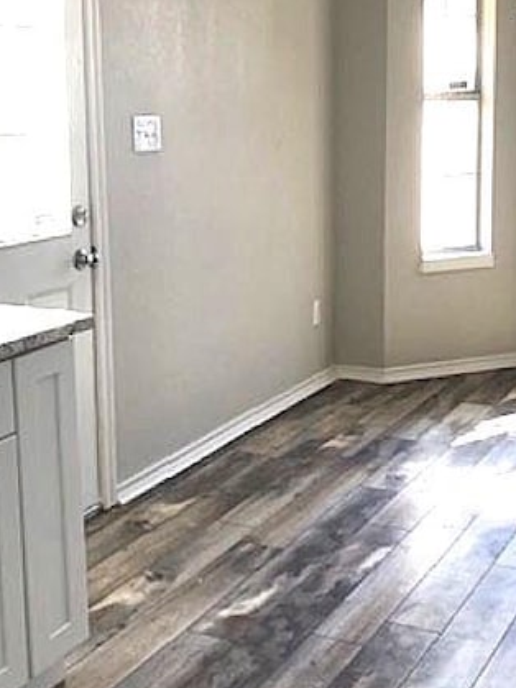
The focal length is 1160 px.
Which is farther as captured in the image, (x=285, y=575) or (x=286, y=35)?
(x=286, y=35)

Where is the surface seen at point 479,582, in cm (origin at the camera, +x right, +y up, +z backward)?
(66, -71, -348)

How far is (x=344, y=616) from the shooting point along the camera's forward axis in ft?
10.7

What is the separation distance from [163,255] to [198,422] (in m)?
0.75

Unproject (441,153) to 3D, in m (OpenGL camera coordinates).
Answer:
(0.93, 0.97, -5.87)

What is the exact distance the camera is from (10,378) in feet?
8.26

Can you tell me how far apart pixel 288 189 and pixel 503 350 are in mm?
1620

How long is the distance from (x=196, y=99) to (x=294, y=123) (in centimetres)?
98

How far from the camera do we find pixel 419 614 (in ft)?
10.8

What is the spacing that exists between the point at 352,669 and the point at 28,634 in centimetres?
85

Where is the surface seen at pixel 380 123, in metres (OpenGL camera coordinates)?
(0.59, 1.07, -5.59)

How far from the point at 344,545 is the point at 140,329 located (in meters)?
1.07

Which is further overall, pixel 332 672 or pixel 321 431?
pixel 321 431

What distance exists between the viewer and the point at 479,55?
5.79m

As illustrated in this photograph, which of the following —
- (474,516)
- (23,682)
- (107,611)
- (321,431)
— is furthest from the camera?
(321,431)

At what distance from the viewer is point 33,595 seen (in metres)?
2.65

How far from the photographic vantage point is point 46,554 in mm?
2685

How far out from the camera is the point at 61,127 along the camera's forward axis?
3638 millimetres

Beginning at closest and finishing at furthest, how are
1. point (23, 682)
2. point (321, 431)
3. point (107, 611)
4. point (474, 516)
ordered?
point (23, 682)
point (107, 611)
point (474, 516)
point (321, 431)

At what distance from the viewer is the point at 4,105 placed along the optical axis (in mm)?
3438

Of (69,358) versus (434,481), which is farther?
(434,481)

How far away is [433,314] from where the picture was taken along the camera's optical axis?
591 centimetres

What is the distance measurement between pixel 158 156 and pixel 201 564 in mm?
1482
